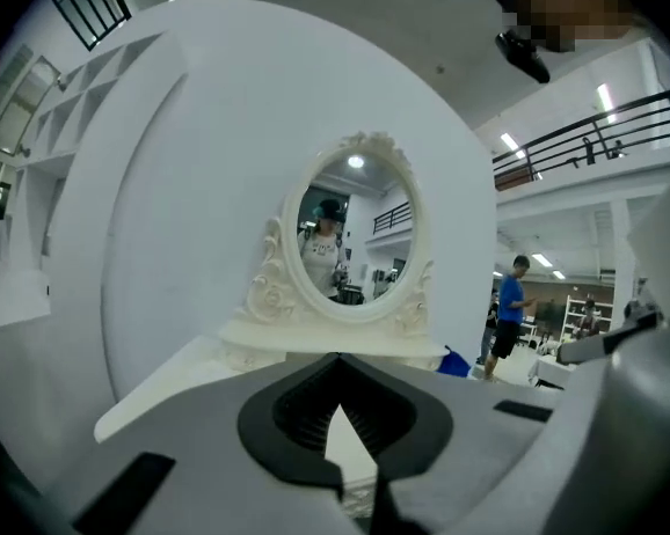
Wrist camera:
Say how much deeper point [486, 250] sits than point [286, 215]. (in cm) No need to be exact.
My estimate is 28 centimetres.
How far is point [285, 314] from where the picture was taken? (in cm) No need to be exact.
The camera is 52 centimetres from point [285, 314].
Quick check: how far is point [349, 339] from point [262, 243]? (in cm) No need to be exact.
~41 centimetres
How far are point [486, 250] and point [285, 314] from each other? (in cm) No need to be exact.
My estimate is 107 centimetres.
